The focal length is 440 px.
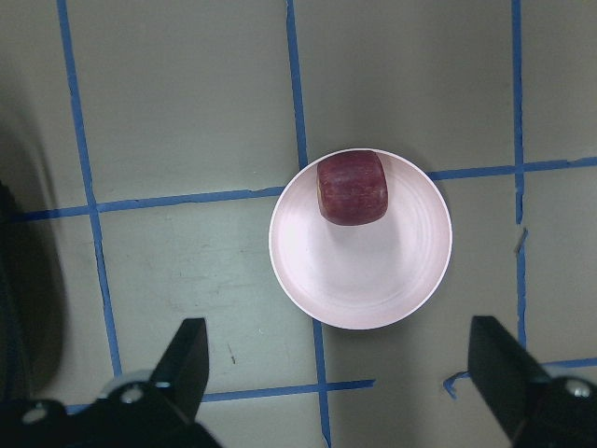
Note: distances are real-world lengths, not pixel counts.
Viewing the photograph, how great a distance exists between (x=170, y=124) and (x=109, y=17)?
0.416ft

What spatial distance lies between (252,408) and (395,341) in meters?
0.190

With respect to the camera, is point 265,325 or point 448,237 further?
point 265,325

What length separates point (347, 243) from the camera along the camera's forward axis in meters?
0.495

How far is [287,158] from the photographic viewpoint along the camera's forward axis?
484mm

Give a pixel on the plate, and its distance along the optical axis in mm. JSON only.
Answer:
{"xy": [365, 280], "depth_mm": 500}

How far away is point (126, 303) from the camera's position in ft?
1.657

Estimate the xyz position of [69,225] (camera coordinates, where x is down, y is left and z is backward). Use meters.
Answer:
(0.003, 0.267, -0.491)

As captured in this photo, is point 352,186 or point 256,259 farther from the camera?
point 256,259

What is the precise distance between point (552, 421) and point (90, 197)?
1.642ft

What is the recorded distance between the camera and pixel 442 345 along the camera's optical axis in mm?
515

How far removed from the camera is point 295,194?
47.3cm

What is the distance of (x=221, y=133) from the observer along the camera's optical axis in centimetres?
47.9

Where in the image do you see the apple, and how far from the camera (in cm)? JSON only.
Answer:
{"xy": [351, 189], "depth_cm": 40.8}

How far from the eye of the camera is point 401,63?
47.1 centimetres

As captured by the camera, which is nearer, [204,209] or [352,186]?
[352,186]

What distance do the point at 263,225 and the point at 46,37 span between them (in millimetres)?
306

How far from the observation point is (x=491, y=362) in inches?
5.02

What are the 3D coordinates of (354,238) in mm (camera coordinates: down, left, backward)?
(18, -54, -494)
